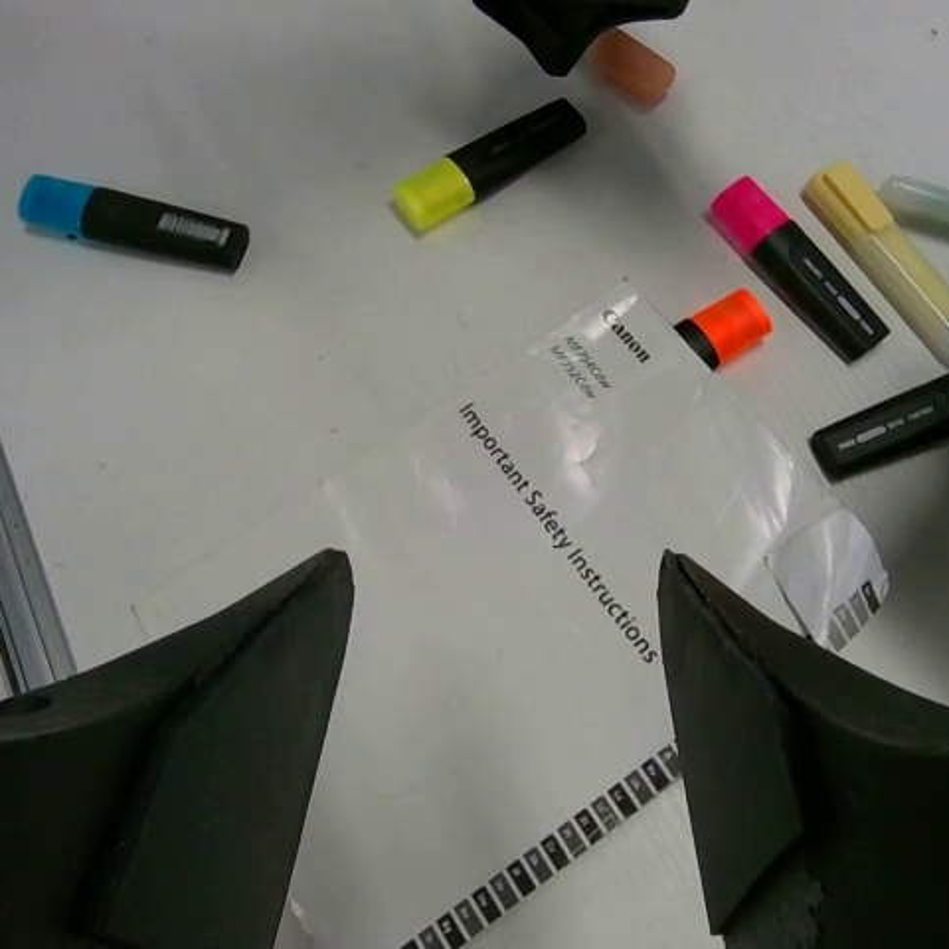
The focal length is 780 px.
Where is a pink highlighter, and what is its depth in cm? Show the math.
Location: (748, 218)
Edges: (722, 192), (872, 347)
Apparent size = √((872 − 722)² + (347 − 192)²) = 216 px
True size ≈ 10.4 cm
Depth = focal length × true size ÷ apparent size = 780 × 10.4 ÷ 216 = 37.6 cm
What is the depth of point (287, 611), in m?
0.112
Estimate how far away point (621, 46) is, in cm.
40.1
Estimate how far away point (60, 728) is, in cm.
6.4
